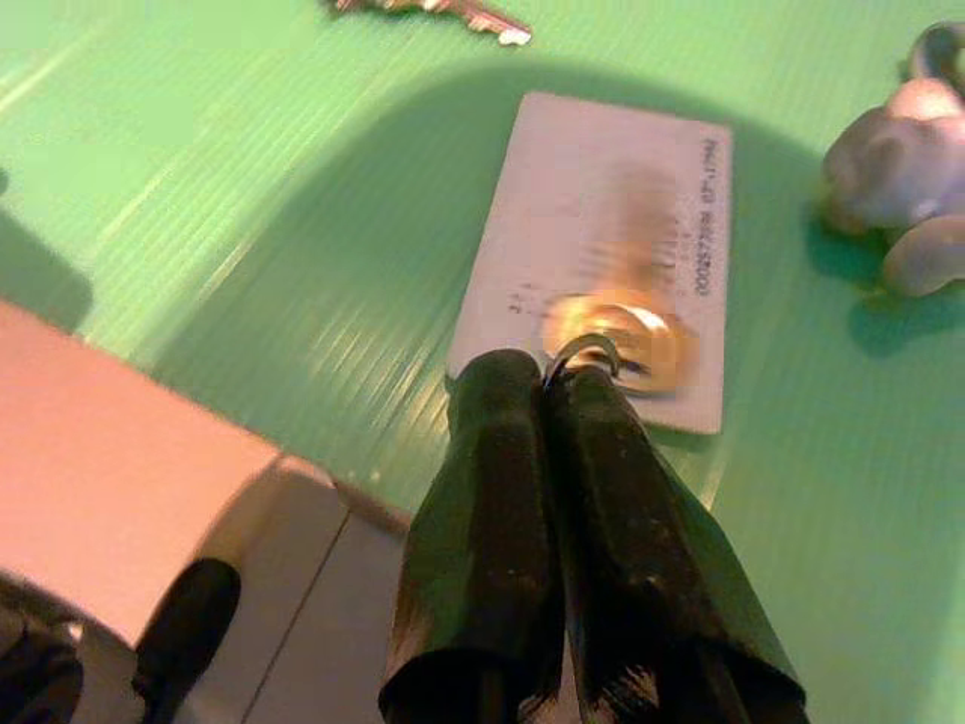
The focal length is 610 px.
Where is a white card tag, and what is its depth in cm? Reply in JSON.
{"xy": [600, 181], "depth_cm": 12.8}
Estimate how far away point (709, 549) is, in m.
0.062
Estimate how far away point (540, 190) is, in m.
0.127
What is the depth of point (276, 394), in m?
0.115
